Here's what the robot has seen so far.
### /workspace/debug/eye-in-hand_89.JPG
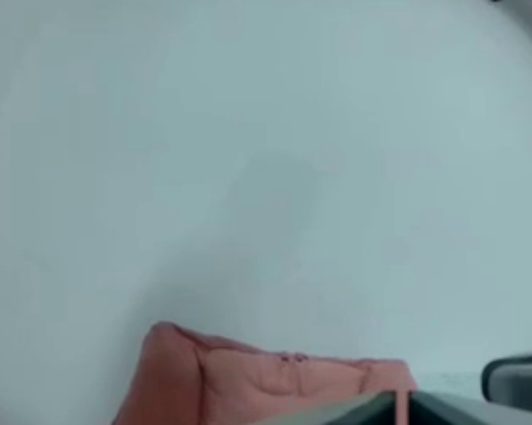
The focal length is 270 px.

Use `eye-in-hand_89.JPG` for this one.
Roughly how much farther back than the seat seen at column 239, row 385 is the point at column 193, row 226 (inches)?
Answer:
10.7 inches
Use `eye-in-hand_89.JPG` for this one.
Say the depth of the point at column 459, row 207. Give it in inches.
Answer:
34.3 inches
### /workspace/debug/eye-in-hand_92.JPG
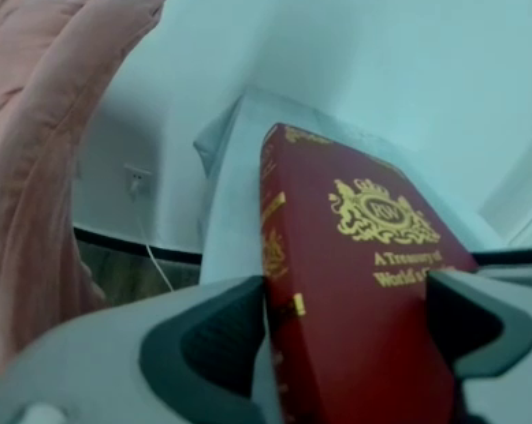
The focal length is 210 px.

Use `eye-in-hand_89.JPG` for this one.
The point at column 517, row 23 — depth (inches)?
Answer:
39.9 inches
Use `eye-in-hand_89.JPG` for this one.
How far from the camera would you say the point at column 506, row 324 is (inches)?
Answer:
32.0 inches
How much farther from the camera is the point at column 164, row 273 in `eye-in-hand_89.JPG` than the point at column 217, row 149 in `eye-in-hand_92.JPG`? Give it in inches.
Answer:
10.8 inches
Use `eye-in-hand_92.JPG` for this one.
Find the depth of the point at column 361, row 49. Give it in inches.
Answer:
14.1 inches
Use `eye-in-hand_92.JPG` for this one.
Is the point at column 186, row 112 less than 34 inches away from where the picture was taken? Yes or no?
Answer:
yes
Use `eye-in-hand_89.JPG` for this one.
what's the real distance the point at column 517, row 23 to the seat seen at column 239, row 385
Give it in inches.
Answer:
87.5 inches
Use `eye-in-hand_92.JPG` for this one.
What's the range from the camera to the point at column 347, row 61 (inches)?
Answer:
15.1 inches
